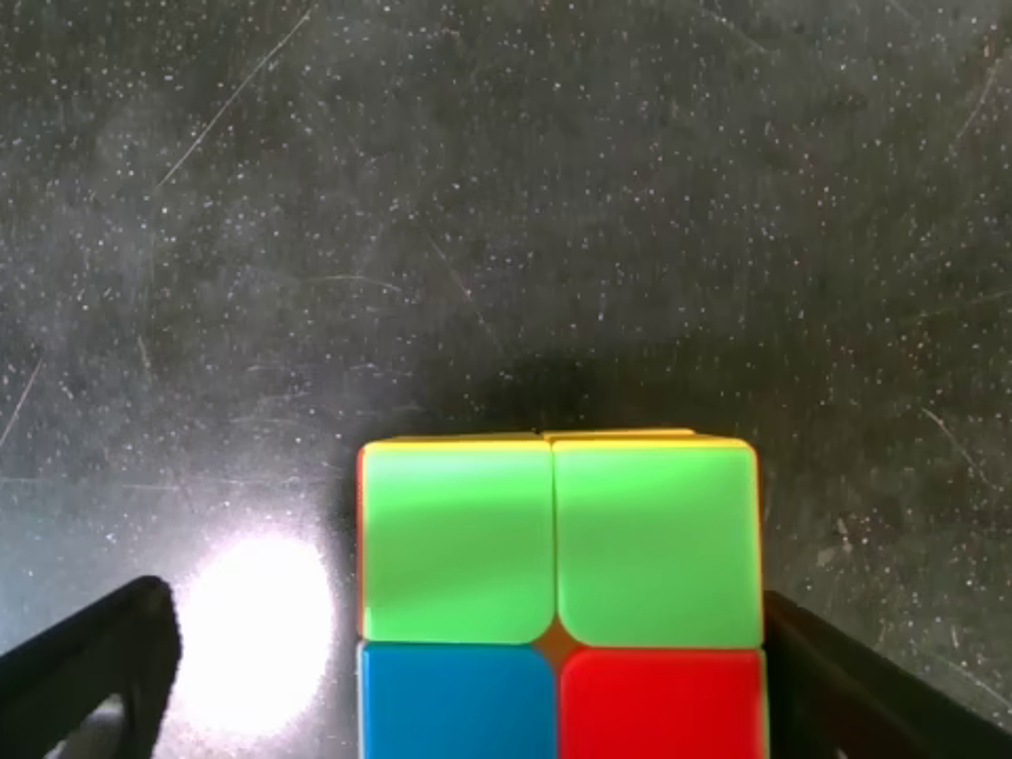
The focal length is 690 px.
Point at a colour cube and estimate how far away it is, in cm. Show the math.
Pixel: (559, 620)
Opposite edges: (361, 594), (760, 594)
Size in the image = 760 - 361 = 399 px
Actual size ≈ 4.8 cm
Depth = focal length × actual size / size in the image = 690 × 4.8 / 399 = 8.3 cm
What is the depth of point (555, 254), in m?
0.138
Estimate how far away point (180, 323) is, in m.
0.145
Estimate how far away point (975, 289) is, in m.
0.130
